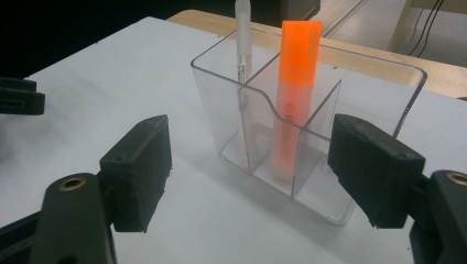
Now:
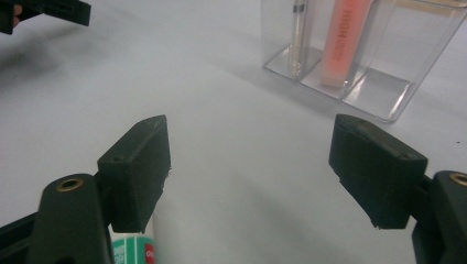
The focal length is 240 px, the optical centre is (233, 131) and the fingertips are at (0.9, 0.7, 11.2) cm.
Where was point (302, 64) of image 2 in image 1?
[252, 157]
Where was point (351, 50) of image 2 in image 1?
[295, 151]
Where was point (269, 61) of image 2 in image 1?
[224, 145]
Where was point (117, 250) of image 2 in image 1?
out of view
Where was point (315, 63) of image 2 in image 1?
[266, 153]
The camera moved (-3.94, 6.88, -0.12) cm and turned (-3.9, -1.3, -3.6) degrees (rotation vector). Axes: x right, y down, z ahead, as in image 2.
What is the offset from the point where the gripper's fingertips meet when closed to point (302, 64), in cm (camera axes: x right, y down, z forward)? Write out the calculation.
In image 1: (252, 157)
Lens distortion: small
Without the rotation = (252, 157) rotated by (3.9, 1.3, 3.6) degrees = (256, 142)
Parallax in y = 142 - 64 = 78 px
Pixels from centre = 142 - 131 = 11 px
Depth = (focal length * move down - pixels from centre * move ahead) / parallax = (240 * 6.88 - 11 * (-0.12)) / 78 = (1651.2 - (-1.32)) / 78 = 1652.52 / 78 = 21.2 cm
Right of the camera = (x - centre x) * depth / focal length = (302 - 233) * 21.2 / 240 = 6.1 cm
Down from the camera = (y - centre y) * depth / focal length = (64 - 131) * 21.2 / 240 = -5.9 cm
From the fingertips = (right, down, depth) - fingertips = (6.1, -5.9, 21.2) - (0.9, 0.7, 11.2) = (5.2, -6.6, 10.0) cm
Is that point where the fingertips would close? no
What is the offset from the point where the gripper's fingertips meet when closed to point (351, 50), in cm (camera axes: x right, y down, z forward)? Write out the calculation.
In image 1: (295, 151)
Lens distortion: small
Without the rotation = (295, 151) rotated by (3.9, 1.3, 3.6) degrees = (300, 139)
Parallax in y = 139 - 50 = 89 px
Pixels from centre = 139 - 131 = 8 px
Depth = (focal length * move down - pixels from centre * move ahead) / parallax = (240 * 6.88 - 8 * (-0.12)) / 89 = (1651.2 - (-0.96)) / 89 = 1652.16 / 89 = 18.6 cm
Right of the camera: about 9.2 cm
Down from the camera: about -6.4 cm
From the fingertips = (right, down, depth) - fingertips = (9.2, -6.4, 18.6) - (0.9, 0.7, 11.2) = (8.3, -7.1, 7.4) cm
Is that point where the fingertips would close? no
